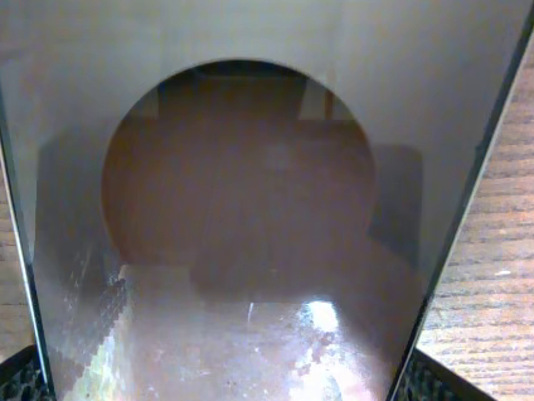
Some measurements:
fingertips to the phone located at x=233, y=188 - 4.5 centimeters
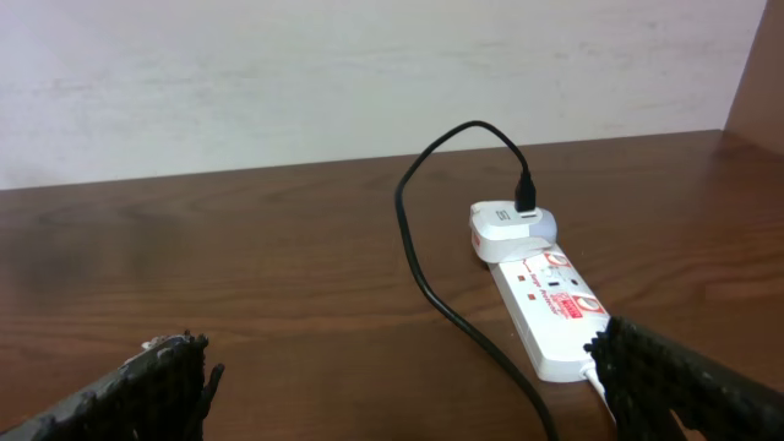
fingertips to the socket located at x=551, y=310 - 22.6 centimeters
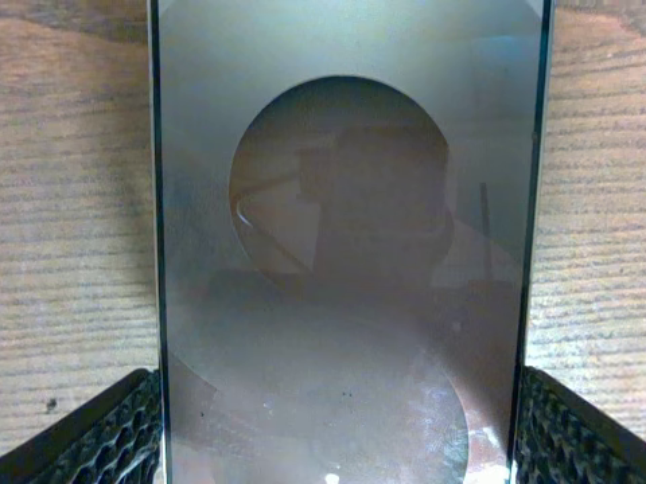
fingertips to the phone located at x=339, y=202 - 4.2 centimeters
